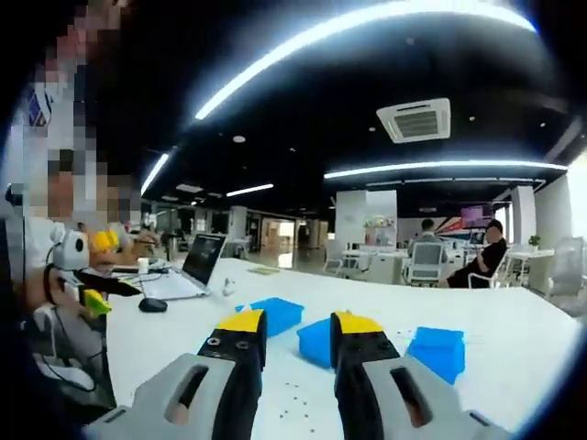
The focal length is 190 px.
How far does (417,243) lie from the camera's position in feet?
7.178

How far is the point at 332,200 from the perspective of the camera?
5.076 m

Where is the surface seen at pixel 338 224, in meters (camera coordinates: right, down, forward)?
(1.073, 0.070, 4.935)

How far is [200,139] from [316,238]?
11.456ft

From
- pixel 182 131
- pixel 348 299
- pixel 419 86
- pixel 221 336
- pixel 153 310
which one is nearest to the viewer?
pixel 221 336

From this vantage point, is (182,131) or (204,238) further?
(182,131)

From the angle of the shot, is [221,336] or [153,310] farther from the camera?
[153,310]

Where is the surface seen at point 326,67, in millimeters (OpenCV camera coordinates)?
(302, -1567, 1498)

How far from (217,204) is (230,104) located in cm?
325.3

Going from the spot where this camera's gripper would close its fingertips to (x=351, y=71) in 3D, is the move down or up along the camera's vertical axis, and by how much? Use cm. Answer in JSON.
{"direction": "up", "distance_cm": 159.4}

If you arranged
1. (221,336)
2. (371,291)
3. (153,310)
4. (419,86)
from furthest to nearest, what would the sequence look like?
1. (419,86)
2. (371,291)
3. (153,310)
4. (221,336)

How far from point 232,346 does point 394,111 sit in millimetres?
2439

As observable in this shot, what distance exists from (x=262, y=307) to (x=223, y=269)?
76.5 centimetres

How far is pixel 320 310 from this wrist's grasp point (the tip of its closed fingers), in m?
0.556

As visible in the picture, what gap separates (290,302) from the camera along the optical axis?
0.537 metres

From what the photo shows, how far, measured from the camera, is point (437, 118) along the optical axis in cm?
163.0

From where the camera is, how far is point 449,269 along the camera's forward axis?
2.102 metres

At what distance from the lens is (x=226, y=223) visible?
4910mm

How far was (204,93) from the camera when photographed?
6.133ft

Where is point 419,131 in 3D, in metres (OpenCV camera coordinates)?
(1.625, -1.195, 2.002)

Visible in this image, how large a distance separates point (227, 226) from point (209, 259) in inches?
173.65

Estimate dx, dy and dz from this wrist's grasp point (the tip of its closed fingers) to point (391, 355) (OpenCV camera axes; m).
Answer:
(0.028, 0.001, -0.068)

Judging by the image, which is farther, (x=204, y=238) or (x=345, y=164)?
(x=345, y=164)

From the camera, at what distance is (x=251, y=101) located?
2.130 m

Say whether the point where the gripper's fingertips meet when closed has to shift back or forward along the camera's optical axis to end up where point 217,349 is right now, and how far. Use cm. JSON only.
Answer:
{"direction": "back", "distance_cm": 6.7}

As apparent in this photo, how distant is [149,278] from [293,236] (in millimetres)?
4169

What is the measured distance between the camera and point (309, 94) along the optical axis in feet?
6.463
